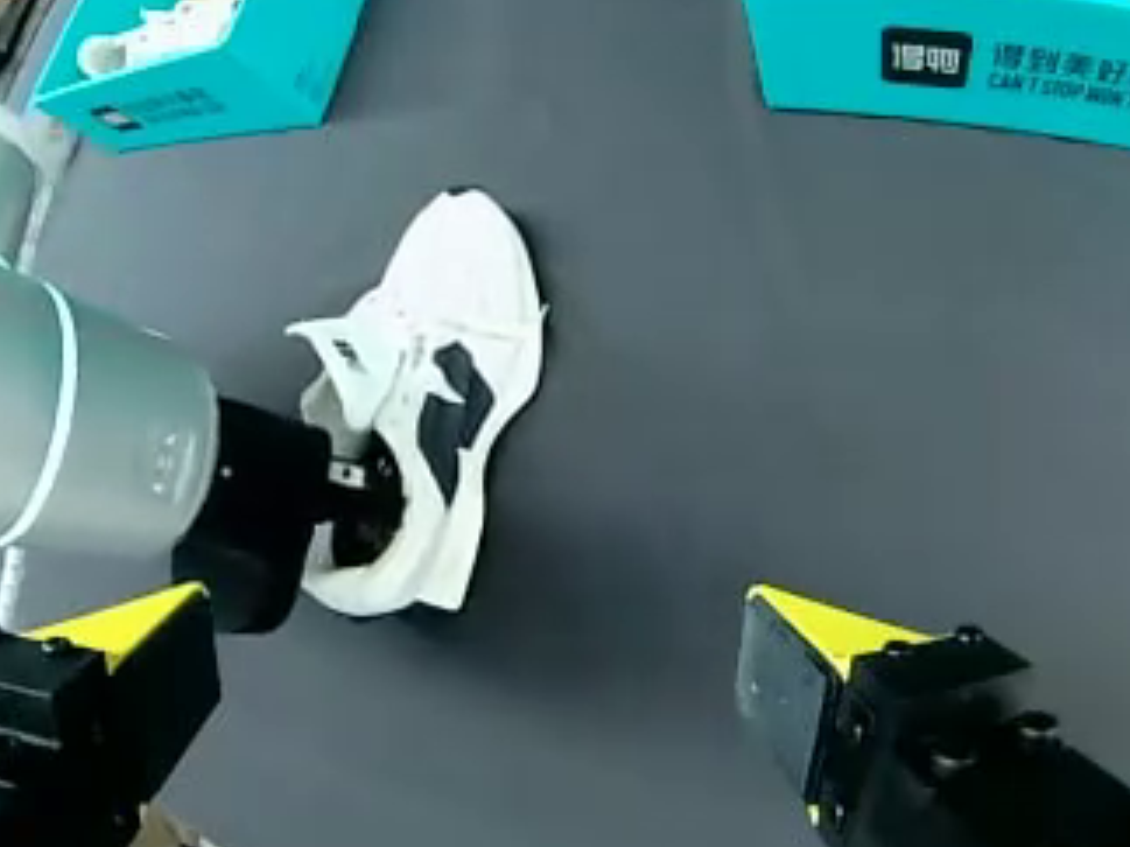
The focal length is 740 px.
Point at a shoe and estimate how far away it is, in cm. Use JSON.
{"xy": [432, 365], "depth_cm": 44.0}
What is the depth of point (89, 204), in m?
0.82
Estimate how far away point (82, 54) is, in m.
0.70
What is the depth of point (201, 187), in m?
0.72
